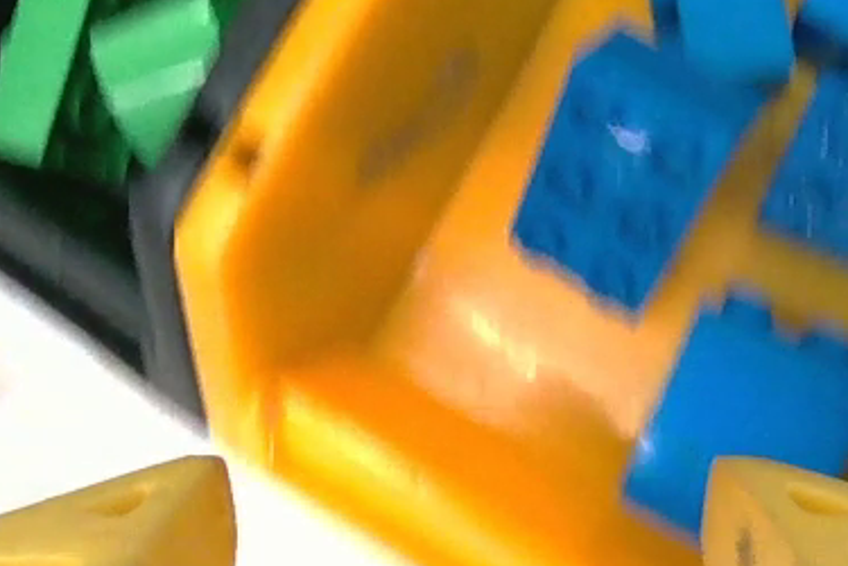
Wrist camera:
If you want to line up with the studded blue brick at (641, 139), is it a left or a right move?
right
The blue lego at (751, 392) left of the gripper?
no
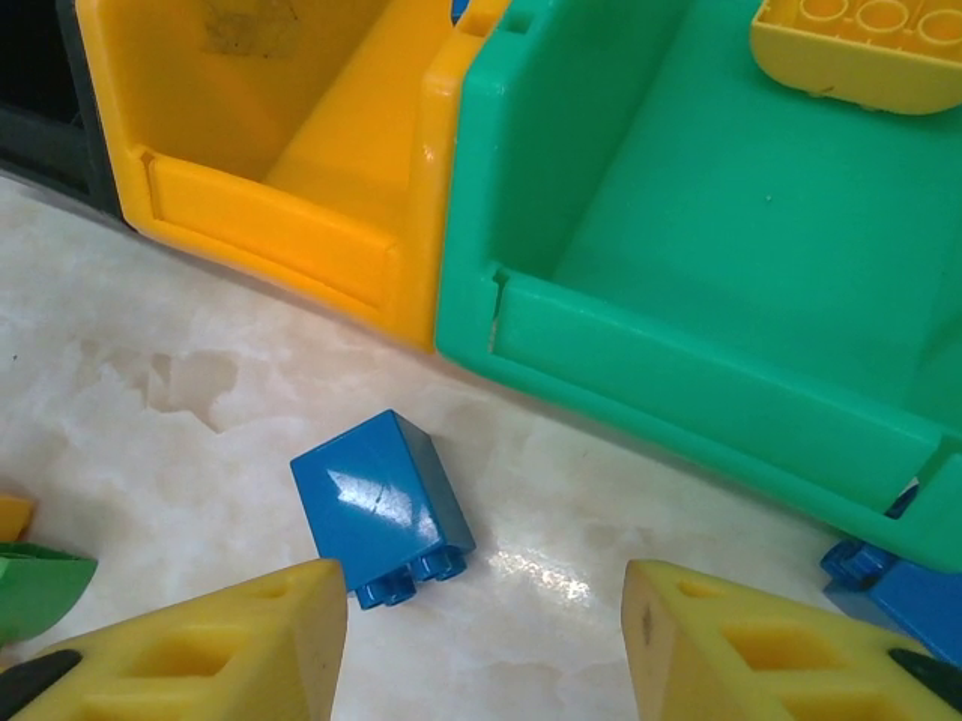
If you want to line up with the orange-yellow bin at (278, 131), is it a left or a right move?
left
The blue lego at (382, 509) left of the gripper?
yes
